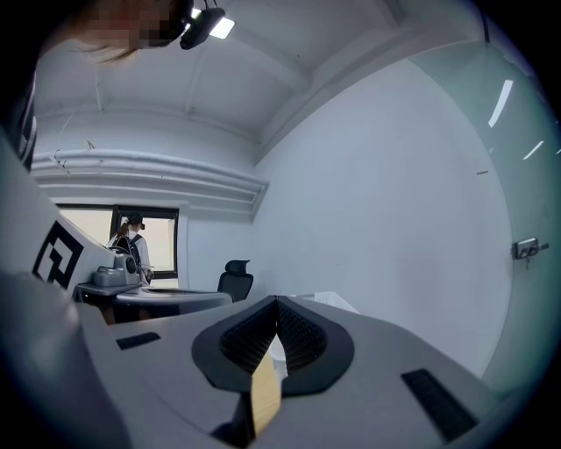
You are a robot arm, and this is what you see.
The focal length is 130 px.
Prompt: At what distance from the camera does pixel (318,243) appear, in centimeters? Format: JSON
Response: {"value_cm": 108.0}

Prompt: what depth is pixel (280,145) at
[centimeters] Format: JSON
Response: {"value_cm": 154.6}

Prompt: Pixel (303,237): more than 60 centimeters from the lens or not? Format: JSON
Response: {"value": true}

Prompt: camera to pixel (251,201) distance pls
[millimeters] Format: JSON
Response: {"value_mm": 2054}

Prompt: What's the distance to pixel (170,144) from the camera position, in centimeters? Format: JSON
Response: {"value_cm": 127.5}

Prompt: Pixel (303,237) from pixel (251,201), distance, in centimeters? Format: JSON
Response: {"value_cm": 120.0}

